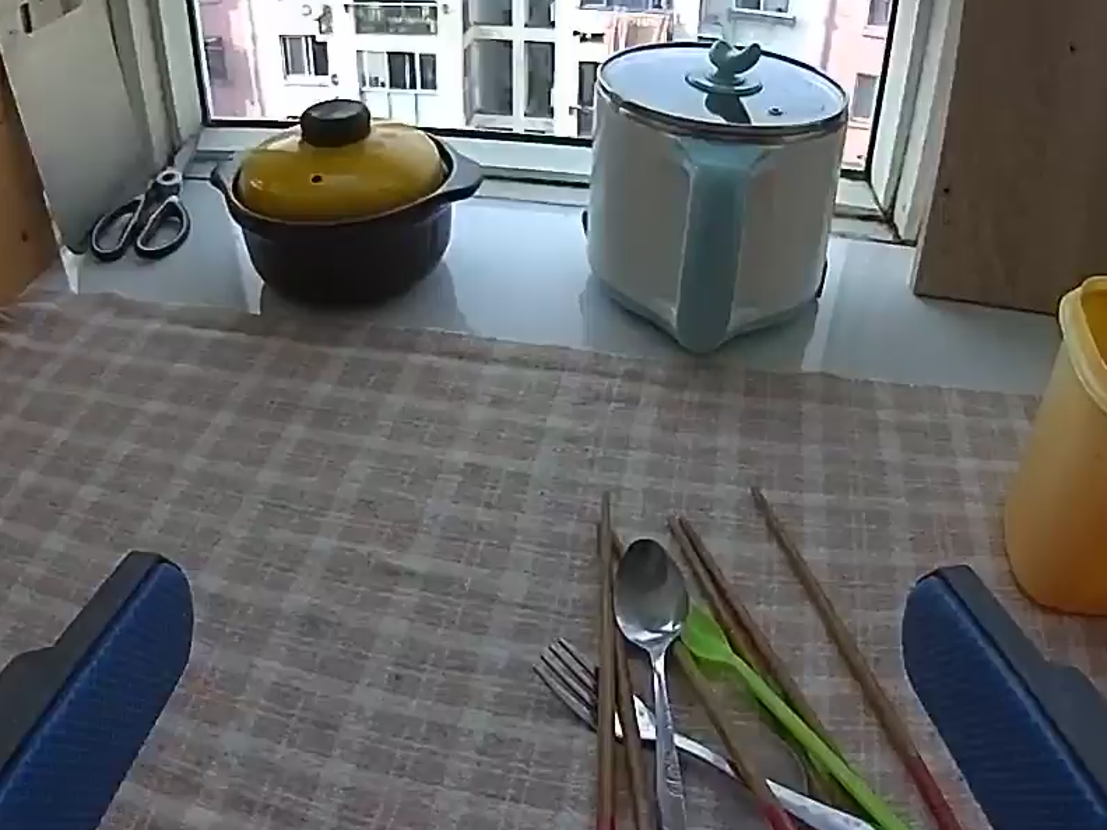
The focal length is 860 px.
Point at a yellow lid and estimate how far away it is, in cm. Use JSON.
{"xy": [337, 168], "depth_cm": 55.1}
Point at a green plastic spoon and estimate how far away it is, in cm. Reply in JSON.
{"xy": [702, 635], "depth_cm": 36.6}
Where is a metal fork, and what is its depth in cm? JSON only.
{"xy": [570, 678], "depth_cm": 35.2}
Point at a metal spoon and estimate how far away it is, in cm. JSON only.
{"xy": [647, 584], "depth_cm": 37.6}
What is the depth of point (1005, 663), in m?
0.082
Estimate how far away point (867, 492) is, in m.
0.443
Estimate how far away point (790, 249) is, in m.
0.531
